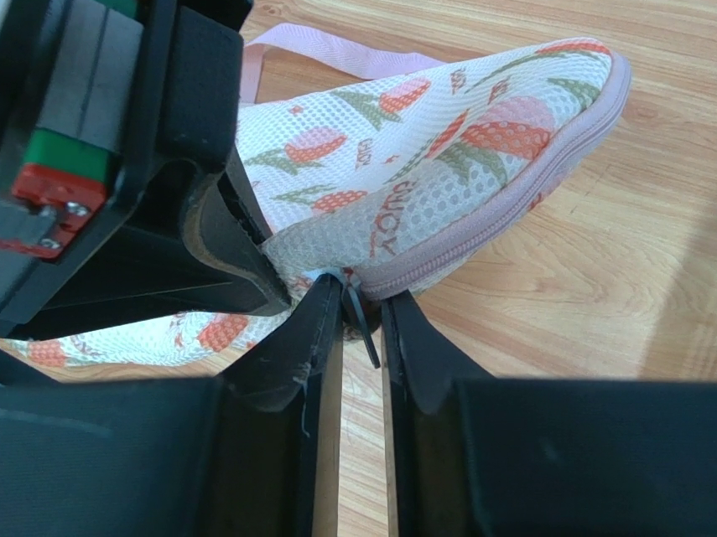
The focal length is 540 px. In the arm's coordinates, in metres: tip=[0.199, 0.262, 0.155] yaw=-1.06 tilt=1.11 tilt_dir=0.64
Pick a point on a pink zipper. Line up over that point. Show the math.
Pink zipper: at (468, 234)
Going straight down, the gripper lands at: (364, 295)
Error right in the picture ≈ 0.031 m
Error up in the picture ≈ 0.012 m
Picture right, in the arm's axes = (cos(yaw), sin(yaw)) = (cos(-1.06), sin(-1.06)) = (0.489, -0.872)
Picture up, in the arm's axes = (-sin(yaw), cos(yaw)) = (0.872, 0.489)
Move = error right × picture right + error up × picture up = 0.031 × (0.489, -0.872) + 0.012 × (0.872, 0.489) = (0.026, -0.021) m
New position = tip + move = (0.199, 0.262) + (0.026, -0.021) = (0.225, 0.241) m
Distance to move = √(0.026² + (-0.021)²) = 0.033 m
Already lined up (within 0.02 m)? 0.033 ≥ 0.02, so no
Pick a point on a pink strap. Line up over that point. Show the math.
Pink strap: at (360, 60)
Going straight down, the gripper lands at: (364, 295)
Error right in the picture ≈ -0.039 m
Error up in the picture ≈ 0.153 m
Picture right, in the arm's axes = (cos(yaw), sin(yaw)) = (cos(-1.06), sin(-1.06)) = (0.489, -0.872)
Picture up, in the arm's axes = (-sin(yaw), cos(yaw)) = (0.872, 0.489)
Move = error right × picture right + error up × picture up = -0.039 × (0.489, -0.872) + 0.153 × (0.872, 0.489) = (0.114, 0.109) m
New position = tip + move = (0.199, 0.262) + (0.114, 0.109) = (0.313, 0.371) m
Distance to move = √(0.114² + 0.109²) = 0.158 m
Already lined up (within 0.02 m)? 0.158 ≥ 0.02, so no
